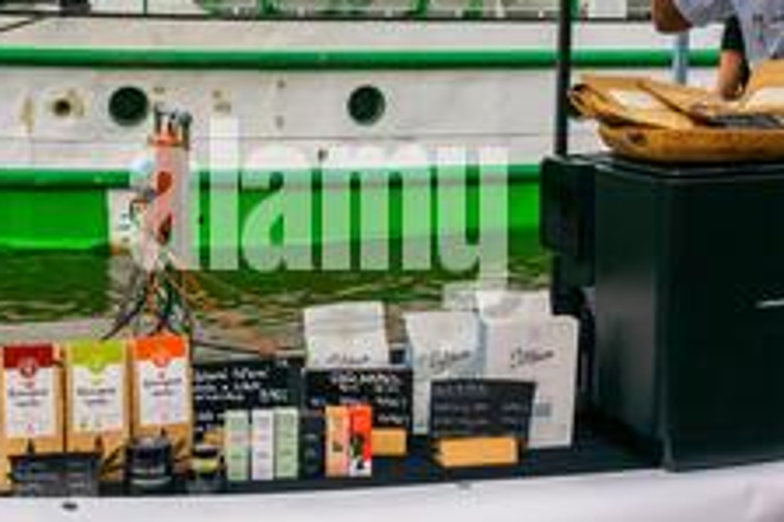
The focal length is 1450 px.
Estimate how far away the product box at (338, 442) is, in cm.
198.2
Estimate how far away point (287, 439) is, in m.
1.97
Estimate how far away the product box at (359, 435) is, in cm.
198.5
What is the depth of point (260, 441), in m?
1.96
